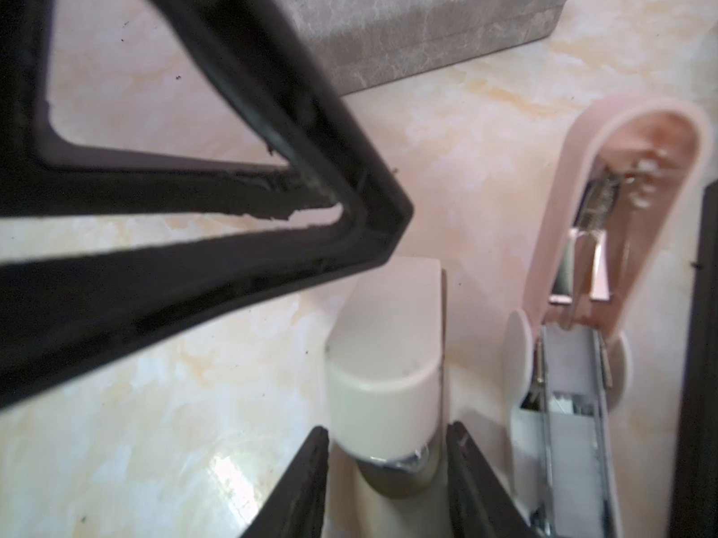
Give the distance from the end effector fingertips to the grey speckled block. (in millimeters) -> 174 mm
